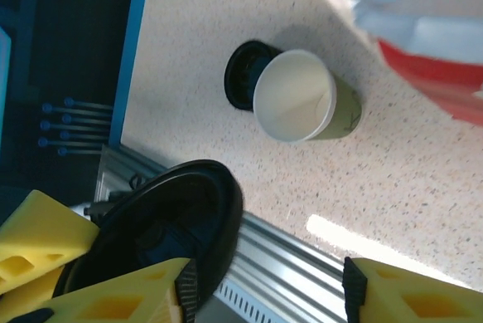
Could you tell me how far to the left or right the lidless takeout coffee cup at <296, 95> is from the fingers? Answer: 3.3 cm right, approximately.
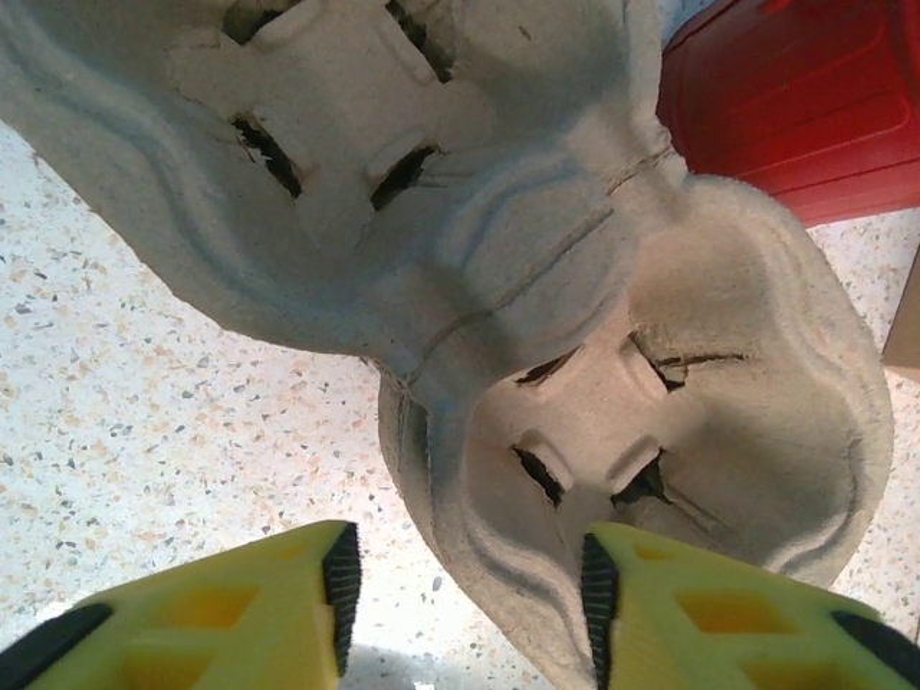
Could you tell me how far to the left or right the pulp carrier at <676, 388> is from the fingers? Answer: 5.9 cm right, approximately.
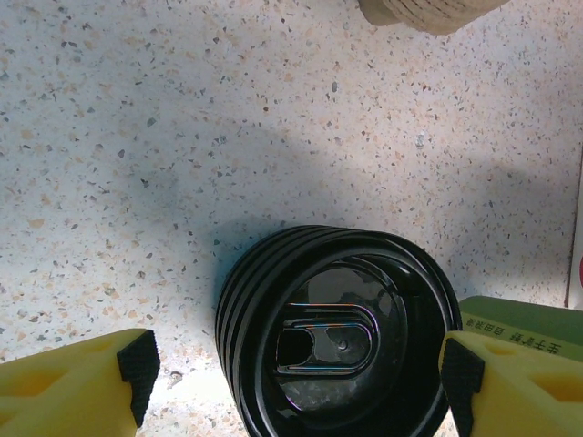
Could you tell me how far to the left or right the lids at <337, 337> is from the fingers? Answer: 1.6 cm right, approximately.
